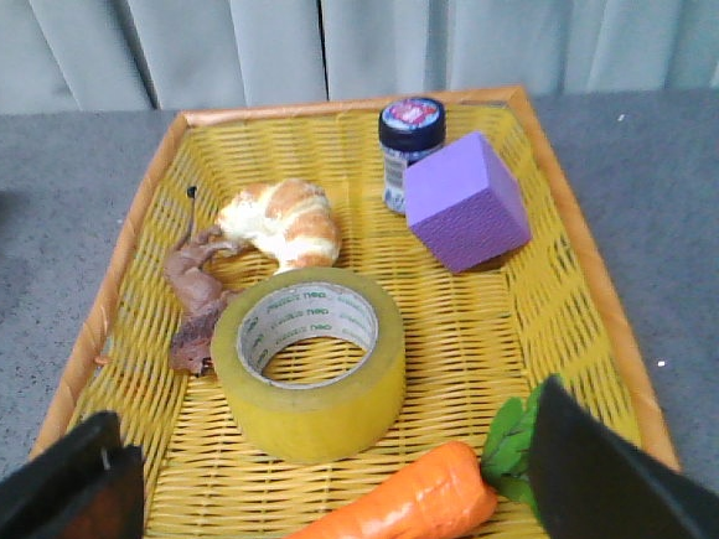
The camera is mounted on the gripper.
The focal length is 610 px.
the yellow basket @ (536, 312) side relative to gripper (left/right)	Right.
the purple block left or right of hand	Right.
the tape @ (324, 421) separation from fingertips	20.2 cm.
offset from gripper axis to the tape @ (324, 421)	Left by 0.1 cm, then down by 10.7 cm.
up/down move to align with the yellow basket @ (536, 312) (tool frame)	Down by 7.8 cm.
